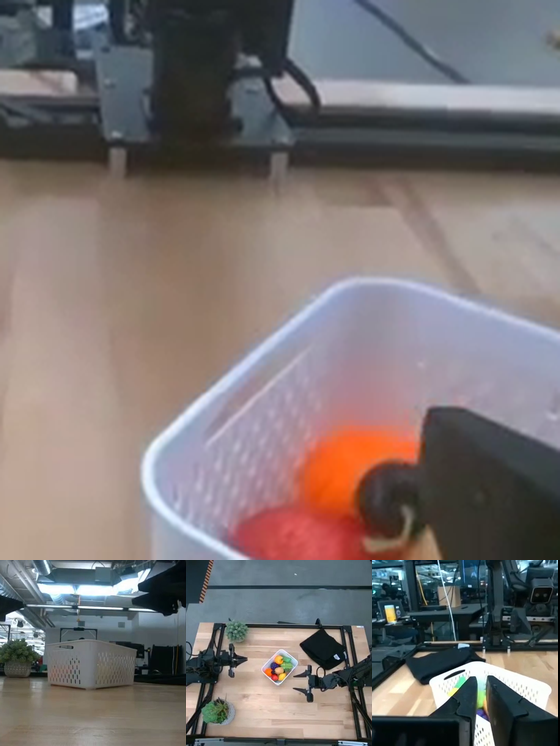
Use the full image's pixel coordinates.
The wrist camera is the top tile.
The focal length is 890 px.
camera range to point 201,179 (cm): 59.6
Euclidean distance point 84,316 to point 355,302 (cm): 16.0
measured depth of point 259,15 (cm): 58.2
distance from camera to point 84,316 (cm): 43.2
